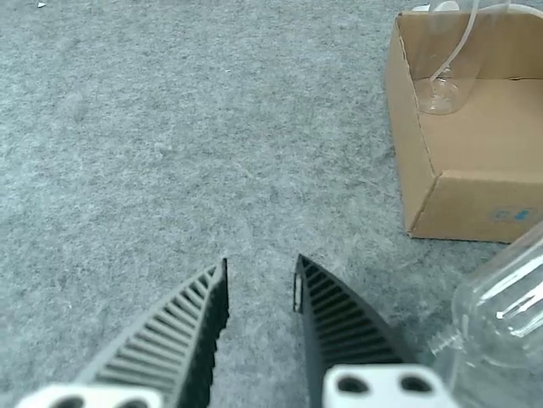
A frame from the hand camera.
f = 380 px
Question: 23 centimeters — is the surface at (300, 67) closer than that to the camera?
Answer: No.

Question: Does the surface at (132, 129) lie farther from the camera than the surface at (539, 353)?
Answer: Yes.

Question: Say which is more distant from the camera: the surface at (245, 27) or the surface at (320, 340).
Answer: The surface at (245, 27).

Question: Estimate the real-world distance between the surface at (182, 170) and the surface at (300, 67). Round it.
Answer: 14 centimeters.

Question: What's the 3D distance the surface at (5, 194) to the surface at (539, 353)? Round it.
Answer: 33 centimeters.

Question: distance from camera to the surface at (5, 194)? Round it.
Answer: 27 centimeters.

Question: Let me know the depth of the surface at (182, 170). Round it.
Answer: 27 centimeters.

